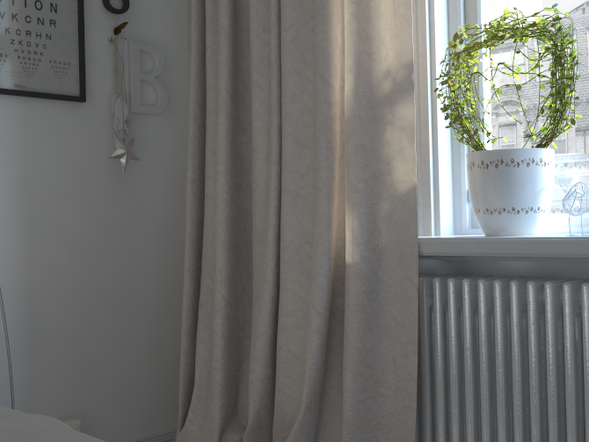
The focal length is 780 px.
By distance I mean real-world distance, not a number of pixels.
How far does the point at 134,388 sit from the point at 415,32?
1461mm

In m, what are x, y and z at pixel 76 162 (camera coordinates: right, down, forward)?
(-0.69, -0.19, 2.48)

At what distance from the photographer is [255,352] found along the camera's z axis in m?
2.18

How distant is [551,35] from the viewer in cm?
183

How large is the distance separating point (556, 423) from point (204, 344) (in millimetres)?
1049

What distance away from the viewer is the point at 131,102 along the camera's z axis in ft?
8.56

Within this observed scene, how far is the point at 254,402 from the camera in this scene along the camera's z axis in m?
2.18

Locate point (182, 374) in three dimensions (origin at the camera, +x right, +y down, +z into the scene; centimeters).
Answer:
(-34, 47, 236)

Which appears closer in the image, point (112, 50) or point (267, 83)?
point (267, 83)

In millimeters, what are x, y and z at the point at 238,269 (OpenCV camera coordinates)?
(-164, 142, 2301)

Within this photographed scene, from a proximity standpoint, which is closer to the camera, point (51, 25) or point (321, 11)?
point (321, 11)

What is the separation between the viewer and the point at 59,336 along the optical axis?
2423 millimetres

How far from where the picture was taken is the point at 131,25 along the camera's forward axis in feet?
8.63

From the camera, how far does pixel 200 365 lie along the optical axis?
232 cm

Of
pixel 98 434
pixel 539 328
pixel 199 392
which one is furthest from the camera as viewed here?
pixel 98 434

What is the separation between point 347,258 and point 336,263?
0.27 ft

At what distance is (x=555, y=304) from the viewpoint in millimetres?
1731

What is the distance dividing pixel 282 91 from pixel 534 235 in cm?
78

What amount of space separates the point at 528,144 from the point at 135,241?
1.32m

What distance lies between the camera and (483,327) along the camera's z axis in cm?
185

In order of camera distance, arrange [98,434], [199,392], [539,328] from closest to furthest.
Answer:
[539,328] → [199,392] → [98,434]

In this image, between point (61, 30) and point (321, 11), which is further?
point (61, 30)

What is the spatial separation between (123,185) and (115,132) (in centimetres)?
18
